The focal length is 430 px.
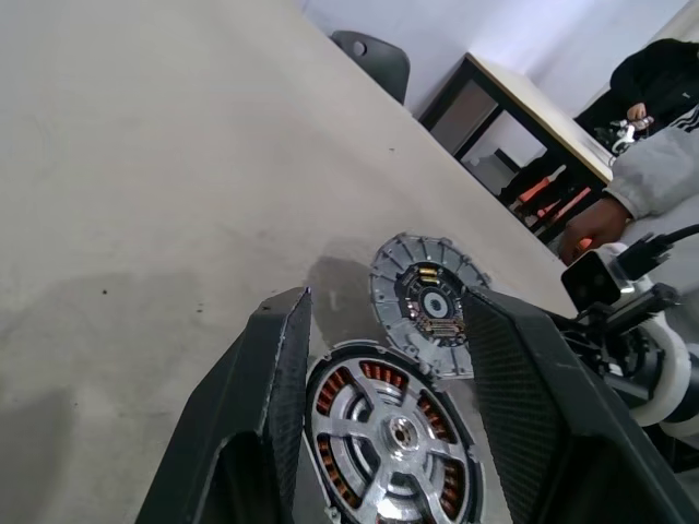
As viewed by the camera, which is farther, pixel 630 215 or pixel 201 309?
pixel 630 215

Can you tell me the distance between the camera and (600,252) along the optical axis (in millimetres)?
293

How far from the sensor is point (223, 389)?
0.068m

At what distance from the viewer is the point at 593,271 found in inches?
11.43

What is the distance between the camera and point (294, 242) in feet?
0.894

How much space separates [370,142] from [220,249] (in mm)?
274

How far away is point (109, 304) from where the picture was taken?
6.96 inches

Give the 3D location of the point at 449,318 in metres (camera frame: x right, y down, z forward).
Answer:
(0.057, 0.029, 0.245)

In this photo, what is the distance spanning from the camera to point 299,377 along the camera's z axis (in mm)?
93

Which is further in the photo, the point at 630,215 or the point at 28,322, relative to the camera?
the point at 630,215

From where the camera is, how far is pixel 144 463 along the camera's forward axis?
146 mm

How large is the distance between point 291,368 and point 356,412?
0.345ft

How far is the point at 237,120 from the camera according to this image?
1.085 feet

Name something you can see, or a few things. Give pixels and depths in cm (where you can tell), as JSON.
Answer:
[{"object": "spoked rotor", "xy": [393, 436], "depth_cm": 17.5}, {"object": "person", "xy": [655, 143]}]

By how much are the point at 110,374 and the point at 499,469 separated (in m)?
0.139

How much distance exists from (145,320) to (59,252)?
46 millimetres

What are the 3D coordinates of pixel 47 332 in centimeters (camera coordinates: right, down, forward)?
(-11.0, 2.4, 15.6)

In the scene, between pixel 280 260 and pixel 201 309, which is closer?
pixel 201 309
